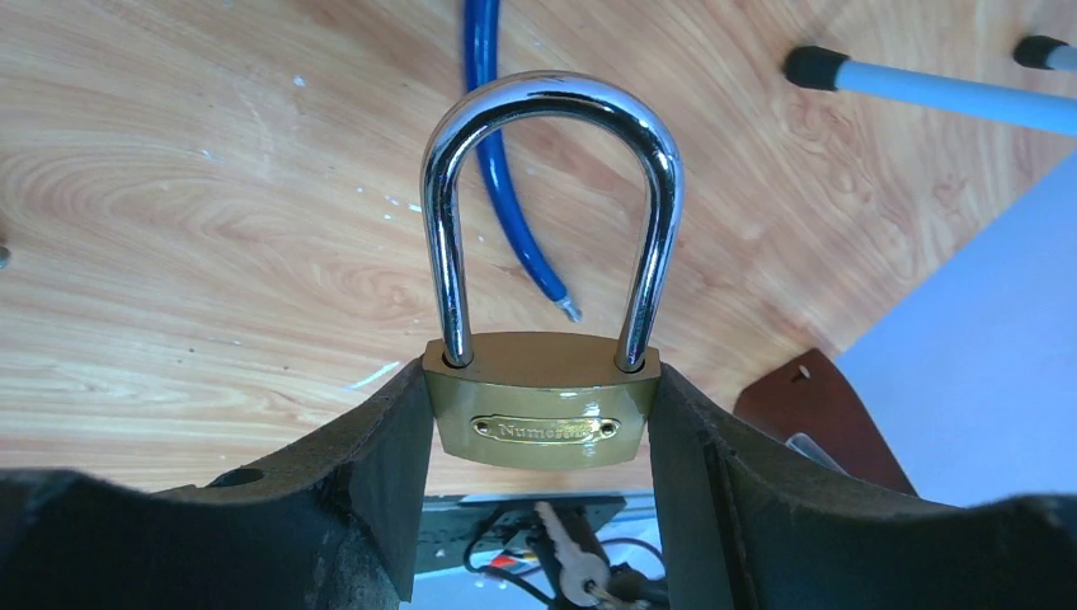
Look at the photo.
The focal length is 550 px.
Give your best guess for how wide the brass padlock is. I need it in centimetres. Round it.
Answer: Around 5cm.
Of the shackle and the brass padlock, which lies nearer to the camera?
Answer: The shackle.
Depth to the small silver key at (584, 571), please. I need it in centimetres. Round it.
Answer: Around 51cm.
